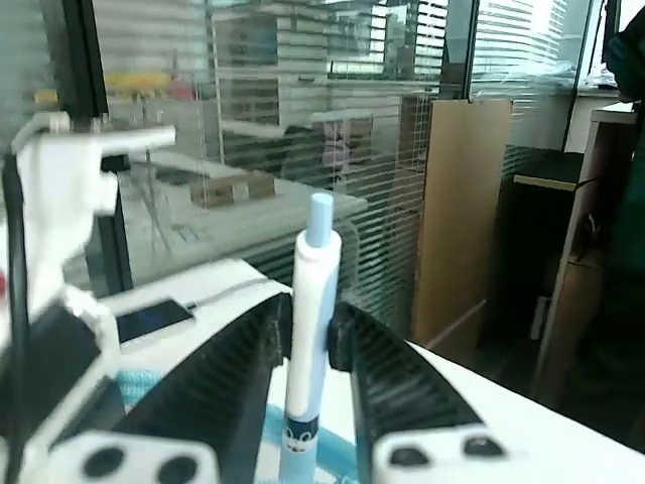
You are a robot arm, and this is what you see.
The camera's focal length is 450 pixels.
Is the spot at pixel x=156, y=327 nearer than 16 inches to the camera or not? No.
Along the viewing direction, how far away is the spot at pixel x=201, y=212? 32.1 inches.
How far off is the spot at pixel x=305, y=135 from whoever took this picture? 36.6 inches.
